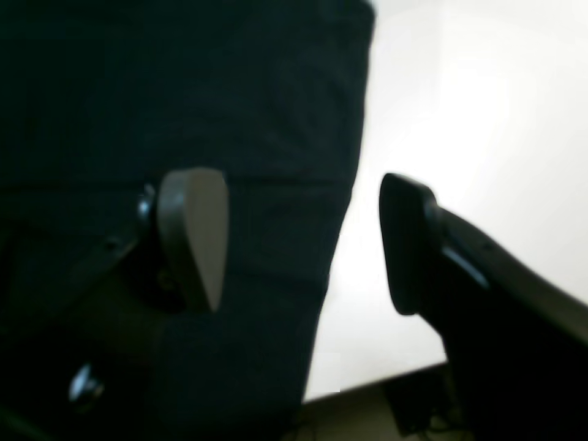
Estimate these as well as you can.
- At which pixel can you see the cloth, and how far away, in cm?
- <123, 91>, 23.0 centimeters
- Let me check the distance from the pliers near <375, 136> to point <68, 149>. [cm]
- Pliers not visible
